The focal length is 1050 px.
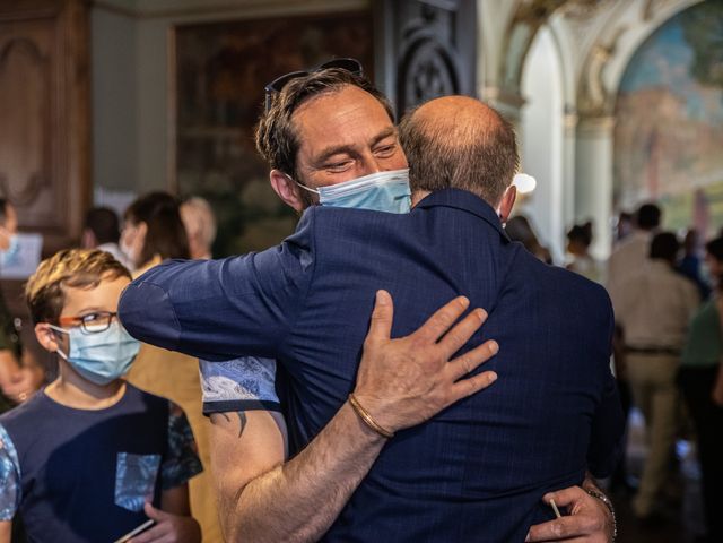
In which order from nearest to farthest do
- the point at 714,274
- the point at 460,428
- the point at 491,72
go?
the point at 460,428 < the point at 714,274 < the point at 491,72

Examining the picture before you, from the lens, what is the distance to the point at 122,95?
741 centimetres

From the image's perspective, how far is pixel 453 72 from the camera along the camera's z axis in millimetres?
7008

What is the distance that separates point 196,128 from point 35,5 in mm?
1408

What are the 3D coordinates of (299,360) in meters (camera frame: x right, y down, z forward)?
(-0.10, 0.15, 1.75)

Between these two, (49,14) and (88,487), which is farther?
(49,14)

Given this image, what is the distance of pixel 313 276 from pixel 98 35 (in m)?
5.91

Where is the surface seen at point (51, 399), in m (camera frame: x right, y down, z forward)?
(-0.78, 0.32, 2.63)

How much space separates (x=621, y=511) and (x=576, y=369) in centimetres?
624

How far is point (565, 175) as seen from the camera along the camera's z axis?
16.7 m

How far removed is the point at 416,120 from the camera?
1941 mm

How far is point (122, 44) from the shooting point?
24.3 feet

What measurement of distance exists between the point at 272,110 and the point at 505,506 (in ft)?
2.98

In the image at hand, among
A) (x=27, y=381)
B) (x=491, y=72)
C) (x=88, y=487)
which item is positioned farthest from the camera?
(x=491, y=72)

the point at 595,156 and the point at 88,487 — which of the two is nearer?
the point at 88,487

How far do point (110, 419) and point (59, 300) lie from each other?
0.34 meters

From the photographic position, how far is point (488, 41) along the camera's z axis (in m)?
12.6

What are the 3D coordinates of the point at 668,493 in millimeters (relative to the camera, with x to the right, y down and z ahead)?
(2324, 1682, 7934)

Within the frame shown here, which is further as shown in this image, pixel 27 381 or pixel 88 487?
pixel 27 381

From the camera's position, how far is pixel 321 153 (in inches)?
80.7

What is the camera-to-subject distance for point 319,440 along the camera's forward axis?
173 centimetres

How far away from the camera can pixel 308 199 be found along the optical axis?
2.09 m

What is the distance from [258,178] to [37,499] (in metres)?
5.38
